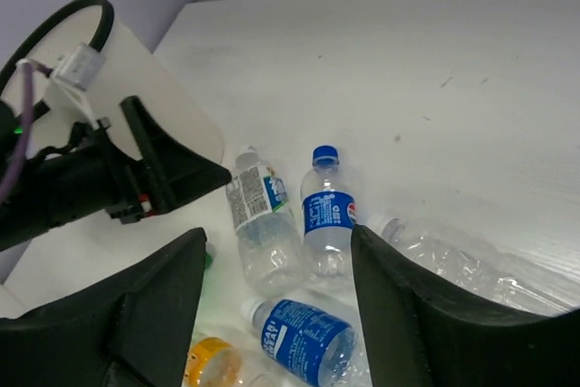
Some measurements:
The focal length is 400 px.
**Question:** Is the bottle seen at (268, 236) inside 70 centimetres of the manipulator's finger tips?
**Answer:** yes

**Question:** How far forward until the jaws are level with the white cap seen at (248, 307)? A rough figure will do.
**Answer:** 0.08 metres

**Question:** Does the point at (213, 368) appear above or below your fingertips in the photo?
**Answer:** below

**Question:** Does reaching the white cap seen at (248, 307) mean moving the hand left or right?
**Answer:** left

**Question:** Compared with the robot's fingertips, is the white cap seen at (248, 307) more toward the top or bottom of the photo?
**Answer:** bottom

